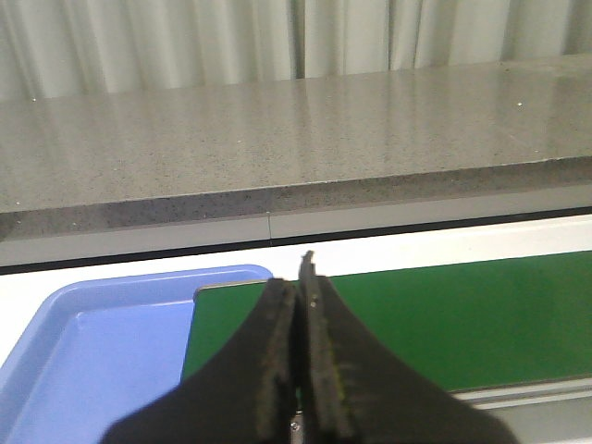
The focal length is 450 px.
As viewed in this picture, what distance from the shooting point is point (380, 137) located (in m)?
0.745

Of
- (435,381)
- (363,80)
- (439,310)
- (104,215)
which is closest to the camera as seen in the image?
(435,381)

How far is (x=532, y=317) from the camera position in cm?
38.7

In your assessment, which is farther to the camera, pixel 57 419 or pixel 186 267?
pixel 186 267

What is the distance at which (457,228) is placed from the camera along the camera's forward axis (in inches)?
25.61

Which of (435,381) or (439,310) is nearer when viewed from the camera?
(435,381)

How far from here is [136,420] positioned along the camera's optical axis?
0.063 metres

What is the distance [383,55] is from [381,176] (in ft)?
2.315

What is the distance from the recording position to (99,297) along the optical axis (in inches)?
21.15

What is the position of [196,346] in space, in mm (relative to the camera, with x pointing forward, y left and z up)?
(392, 86, -125)

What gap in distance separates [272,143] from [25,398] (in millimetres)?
482

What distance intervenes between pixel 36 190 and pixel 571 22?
132.3cm

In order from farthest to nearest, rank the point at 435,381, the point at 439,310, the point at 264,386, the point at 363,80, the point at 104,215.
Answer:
the point at 363,80 > the point at 104,215 > the point at 439,310 > the point at 435,381 > the point at 264,386

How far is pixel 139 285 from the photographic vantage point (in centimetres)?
53.7

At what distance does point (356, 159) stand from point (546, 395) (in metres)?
0.400

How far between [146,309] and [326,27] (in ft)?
2.944

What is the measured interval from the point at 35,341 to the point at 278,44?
3.046 ft

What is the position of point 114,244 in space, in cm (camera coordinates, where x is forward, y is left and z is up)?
(62.4, 25.0, -5.9)

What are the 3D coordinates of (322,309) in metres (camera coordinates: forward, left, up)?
(0.096, -0.005, -0.023)

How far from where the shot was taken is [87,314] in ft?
1.755

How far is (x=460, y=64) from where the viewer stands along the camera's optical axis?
1.196 m

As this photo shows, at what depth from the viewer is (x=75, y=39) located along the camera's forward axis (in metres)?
1.121

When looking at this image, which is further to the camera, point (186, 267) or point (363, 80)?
point (363, 80)
